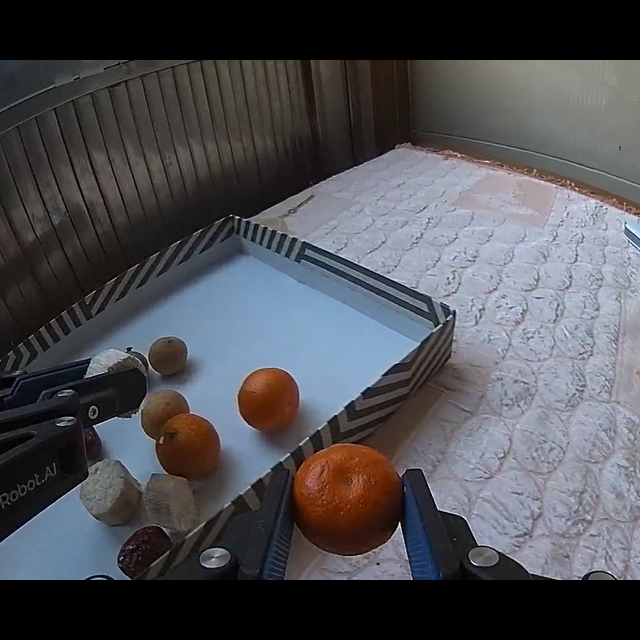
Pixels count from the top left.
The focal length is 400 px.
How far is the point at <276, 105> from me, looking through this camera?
544 millimeters
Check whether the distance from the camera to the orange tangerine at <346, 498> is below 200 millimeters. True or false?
true
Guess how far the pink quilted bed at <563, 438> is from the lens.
174 millimeters
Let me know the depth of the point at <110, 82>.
334 millimeters
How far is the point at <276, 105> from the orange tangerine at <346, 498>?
590 millimeters
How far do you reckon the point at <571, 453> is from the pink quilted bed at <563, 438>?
10 millimeters
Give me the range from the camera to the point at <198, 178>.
488 millimeters
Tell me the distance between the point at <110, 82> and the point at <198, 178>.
184 millimeters
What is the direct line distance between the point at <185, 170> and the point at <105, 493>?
417 millimeters
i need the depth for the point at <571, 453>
167 millimeters
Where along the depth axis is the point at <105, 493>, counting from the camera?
159 millimeters
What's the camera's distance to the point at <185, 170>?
467 millimeters
